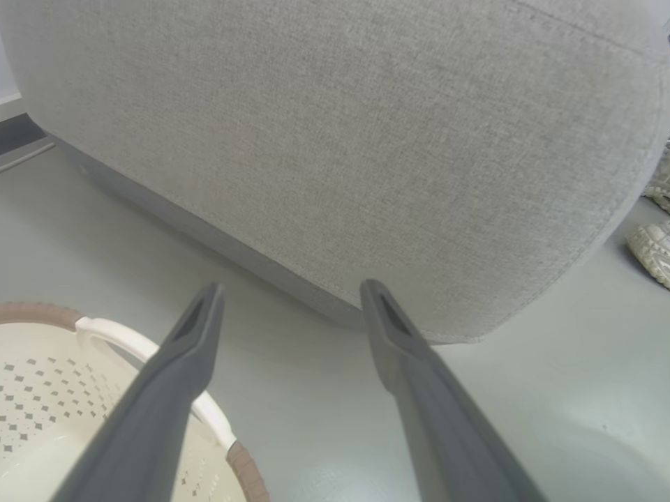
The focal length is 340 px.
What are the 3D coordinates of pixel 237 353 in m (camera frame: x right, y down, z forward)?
(-0.104, 0.112, 0.358)

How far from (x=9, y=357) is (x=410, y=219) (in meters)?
0.272

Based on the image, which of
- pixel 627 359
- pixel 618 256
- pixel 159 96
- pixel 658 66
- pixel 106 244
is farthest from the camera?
pixel 618 256

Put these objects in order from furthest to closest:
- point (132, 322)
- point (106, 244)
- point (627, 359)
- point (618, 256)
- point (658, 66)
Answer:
point (618, 256)
point (627, 359)
point (106, 244)
point (132, 322)
point (658, 66)

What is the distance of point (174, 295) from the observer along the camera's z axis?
1.249ft

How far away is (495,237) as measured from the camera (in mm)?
216

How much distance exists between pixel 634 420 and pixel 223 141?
1.890 feet

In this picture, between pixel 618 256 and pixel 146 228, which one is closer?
pixel 146 228

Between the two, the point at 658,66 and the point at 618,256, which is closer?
the point at 658,66

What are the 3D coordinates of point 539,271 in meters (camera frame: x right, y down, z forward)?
(0.133, 0.014, 0.234)

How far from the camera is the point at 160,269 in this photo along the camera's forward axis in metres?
0.399

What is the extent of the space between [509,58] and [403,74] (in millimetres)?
51

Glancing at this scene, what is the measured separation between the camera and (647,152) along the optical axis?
19.4 centimetres

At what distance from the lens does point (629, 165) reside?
0.195m

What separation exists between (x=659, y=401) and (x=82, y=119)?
769 millimetres

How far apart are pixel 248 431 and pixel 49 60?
38.9cm

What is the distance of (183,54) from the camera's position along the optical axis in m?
0.225

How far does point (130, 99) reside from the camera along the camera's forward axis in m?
0.264

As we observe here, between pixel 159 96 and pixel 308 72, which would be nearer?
pixel 308 72

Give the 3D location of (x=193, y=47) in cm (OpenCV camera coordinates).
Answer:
(-9.3, -13.5, 21.9)

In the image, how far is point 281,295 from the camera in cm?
42.4

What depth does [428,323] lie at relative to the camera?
27.8 cm

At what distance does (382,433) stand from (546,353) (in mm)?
271
